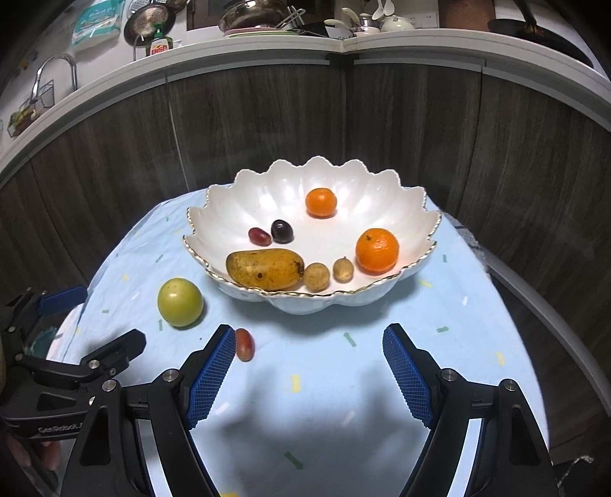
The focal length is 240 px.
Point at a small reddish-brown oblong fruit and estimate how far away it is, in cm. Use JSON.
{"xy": [244, 344], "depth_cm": 18.2}
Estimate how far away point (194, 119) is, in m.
0.40
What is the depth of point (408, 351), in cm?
8.7
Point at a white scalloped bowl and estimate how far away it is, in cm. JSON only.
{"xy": [370, 200], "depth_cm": 32.2}
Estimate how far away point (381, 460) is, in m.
0.11
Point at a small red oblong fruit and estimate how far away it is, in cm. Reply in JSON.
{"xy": [259, 237], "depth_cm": 28.0}
